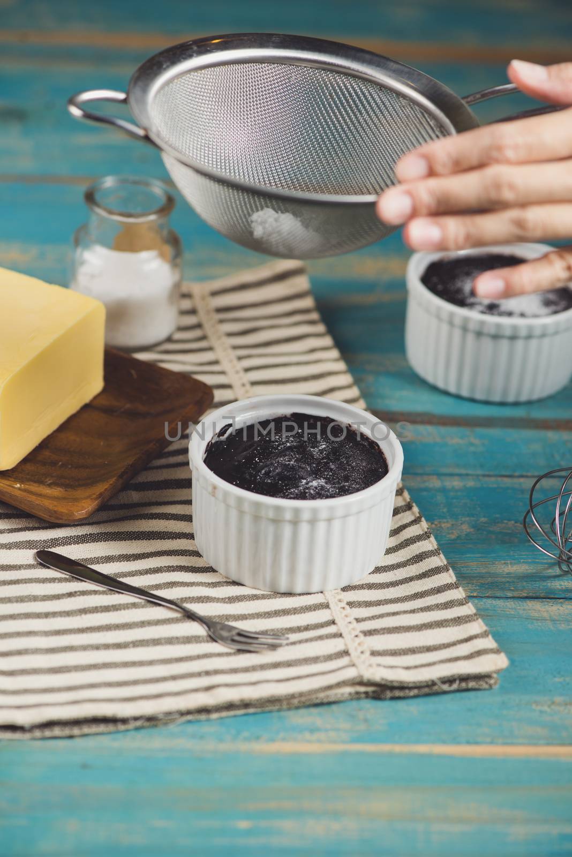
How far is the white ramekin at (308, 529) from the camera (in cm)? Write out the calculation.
Opposite edges: (191, 477), (401, 477)
Physical span: about 9.7 cm
Span in the image = 401 - 191 = 210 px
Focal length: about 1900 px
Distance = focal length * physical span / span in the image = 1900 * 9.7 / 210 = 87.8 cm
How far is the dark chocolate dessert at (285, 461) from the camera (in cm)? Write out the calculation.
Opposite edges: (203, 457), (385, 456)
Physical span: about 8.5 cm
Span in the image = sqrt((385 - 203)^2 + (457 - 456)^2) = 182 px
Distance = focal length * physical span / span in the image = 1900 * 8.5 / 182 = 88.7 cm
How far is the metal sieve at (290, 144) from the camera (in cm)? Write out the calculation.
Opposite edges: (68, 108), (516, 89)
Physical span: about 21.7 cm
Span in the image = sqrt((516 - 68)^2 + (108 - 89)^2) = 448 px
Distance = focal length * physical span / span in the image = 1900 * 21.7 / 448 = 92.0 cm
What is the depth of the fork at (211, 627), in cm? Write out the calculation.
Opposite edges: (37, 561), (276, 649)
Physical span: about 11.6 cm
Span in the image = sqrt((276 - 37)^2 + (649 - 561)^2) = 255 px
Distance = focal length * physical span / span in the image = 1900 * 11.6 / 255 = 86.4 cm
